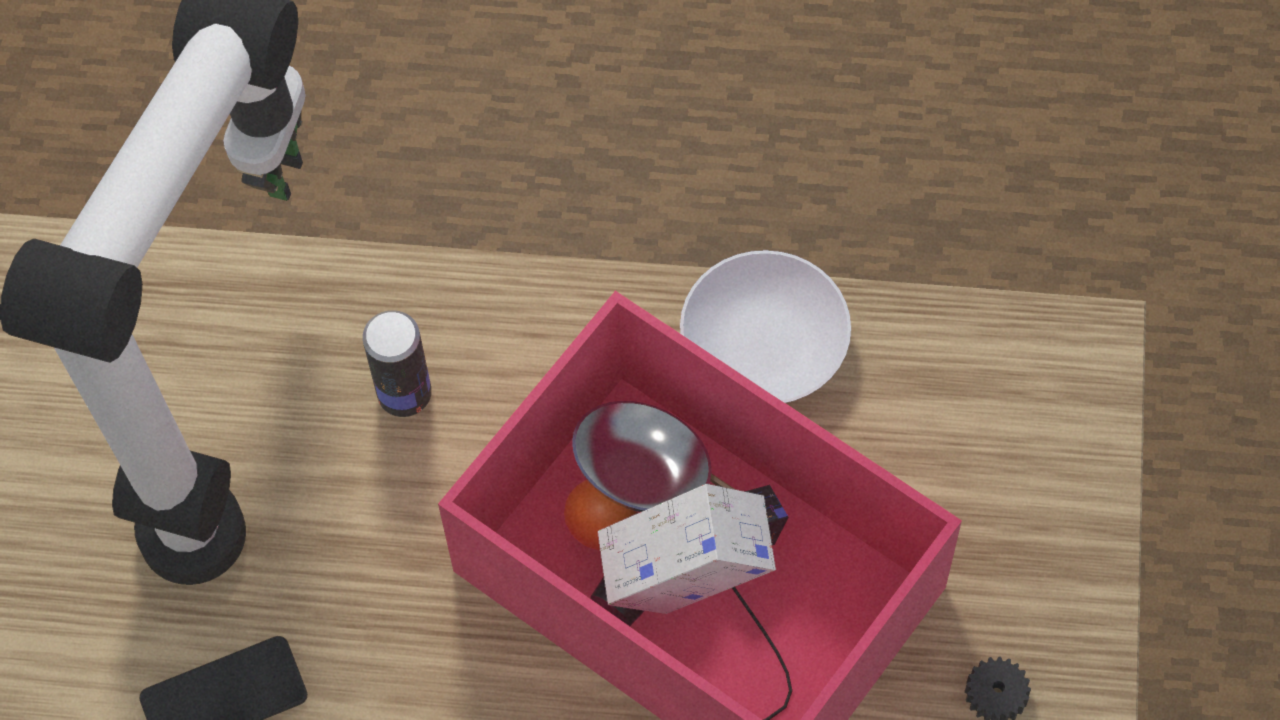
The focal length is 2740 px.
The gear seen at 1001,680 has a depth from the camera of 8.2 ft.
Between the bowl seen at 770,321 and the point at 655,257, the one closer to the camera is the bowl seen at 770,321.
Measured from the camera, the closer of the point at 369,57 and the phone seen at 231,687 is the phone seen at 231,687.
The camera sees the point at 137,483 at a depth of 7.9 ft.
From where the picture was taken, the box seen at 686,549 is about 7.7 ft away.
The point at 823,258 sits 11.8 ft from the camera.
